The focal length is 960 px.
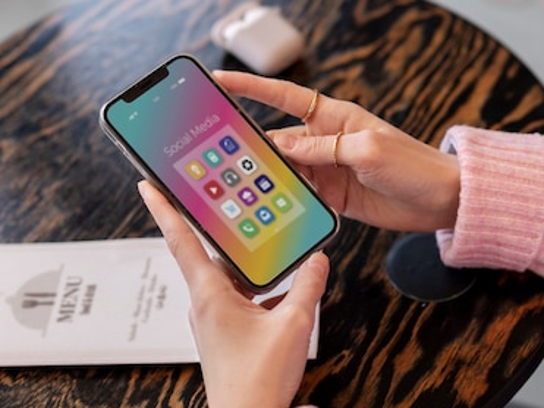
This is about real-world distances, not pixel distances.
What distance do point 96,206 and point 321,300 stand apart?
0.25m

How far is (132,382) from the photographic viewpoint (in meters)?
0.80

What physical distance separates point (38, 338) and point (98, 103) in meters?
0.30

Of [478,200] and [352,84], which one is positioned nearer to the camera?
[478,200]

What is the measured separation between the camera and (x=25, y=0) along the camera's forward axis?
2.14m

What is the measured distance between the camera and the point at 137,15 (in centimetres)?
112

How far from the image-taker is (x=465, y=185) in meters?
0.79

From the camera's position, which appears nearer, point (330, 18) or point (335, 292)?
point (335, 292)

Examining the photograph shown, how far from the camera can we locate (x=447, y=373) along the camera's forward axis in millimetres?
777

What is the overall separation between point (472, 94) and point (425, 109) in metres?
0.05

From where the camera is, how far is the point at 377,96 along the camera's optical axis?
997 mm

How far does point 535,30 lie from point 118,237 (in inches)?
50.6

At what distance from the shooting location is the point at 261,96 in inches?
34.3

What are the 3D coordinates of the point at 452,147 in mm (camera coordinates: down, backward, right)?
(-50, -846, 161)

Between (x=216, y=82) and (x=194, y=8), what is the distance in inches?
12.3

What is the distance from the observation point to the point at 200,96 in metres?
0.83

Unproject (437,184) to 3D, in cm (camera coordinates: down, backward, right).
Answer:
(-2, -81, 14)

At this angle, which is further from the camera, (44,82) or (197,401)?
(44,82)

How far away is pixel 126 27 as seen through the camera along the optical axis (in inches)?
43.9

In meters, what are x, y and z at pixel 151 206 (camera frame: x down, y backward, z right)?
(0.00, -0.78, -0.10)

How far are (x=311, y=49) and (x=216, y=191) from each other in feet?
1.03
